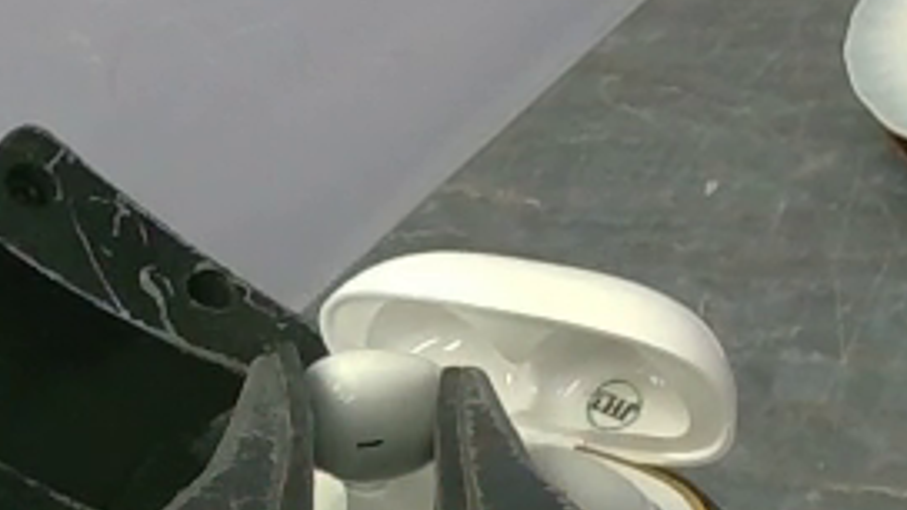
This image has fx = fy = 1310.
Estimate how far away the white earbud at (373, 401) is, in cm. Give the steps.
Physical size ≈ 1.5 cm
Endpoints: (373, 351), (373, 481)
Size in pixels = 481 - 351 = 130 px
Distance = focal length · physical size / size in pixels = 1310 · 1.5 / 130 = 15.1 cm
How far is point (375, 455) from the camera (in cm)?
14.3
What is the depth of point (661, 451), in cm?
15.5
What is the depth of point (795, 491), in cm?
49.3
